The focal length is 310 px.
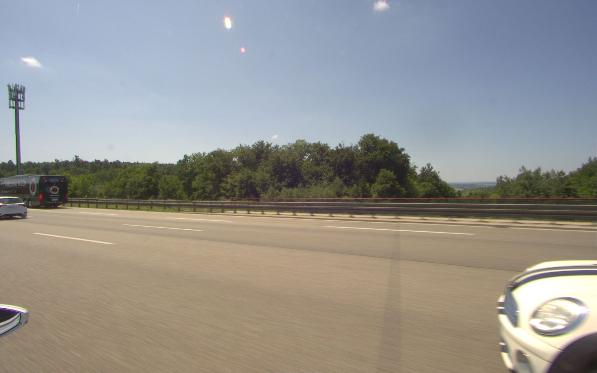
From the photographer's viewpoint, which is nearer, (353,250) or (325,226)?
(353,250)

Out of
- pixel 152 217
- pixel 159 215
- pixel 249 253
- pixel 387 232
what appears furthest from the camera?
pixel 159 215

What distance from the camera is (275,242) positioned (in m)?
9.95

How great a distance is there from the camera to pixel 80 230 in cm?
1426

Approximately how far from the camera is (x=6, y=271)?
6491 millimetres

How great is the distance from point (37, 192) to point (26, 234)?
2553cm

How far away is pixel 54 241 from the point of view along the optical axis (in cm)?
1100

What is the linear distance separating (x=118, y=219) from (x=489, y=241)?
66.8ft

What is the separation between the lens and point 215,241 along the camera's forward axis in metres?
10.4

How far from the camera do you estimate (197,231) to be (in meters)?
13.4

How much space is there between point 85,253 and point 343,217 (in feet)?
43.2

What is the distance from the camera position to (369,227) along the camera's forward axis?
13958 millimetres

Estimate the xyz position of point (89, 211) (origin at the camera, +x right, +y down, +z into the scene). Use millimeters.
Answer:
(-19822, 1760, 28845)

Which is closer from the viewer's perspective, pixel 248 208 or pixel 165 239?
pixel 165 239

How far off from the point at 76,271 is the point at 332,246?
20.6 ft

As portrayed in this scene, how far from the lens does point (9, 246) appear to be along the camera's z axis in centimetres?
976

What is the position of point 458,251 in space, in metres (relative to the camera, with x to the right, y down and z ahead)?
(4.23, 1.51, 8.10)

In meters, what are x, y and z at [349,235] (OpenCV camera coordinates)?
(1.92, 1.57, 11.61)

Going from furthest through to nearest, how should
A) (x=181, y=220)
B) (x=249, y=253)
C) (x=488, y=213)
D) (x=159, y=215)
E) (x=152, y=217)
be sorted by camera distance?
(x=159, y=215), (x=152, y=217), (x=181, y=220), (x=488, y=213), (x=249, y=253)

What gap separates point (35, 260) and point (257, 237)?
624 centimetres

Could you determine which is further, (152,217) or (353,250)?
(152,217)

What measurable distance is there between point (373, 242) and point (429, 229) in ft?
15.5

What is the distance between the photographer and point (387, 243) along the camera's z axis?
953cm
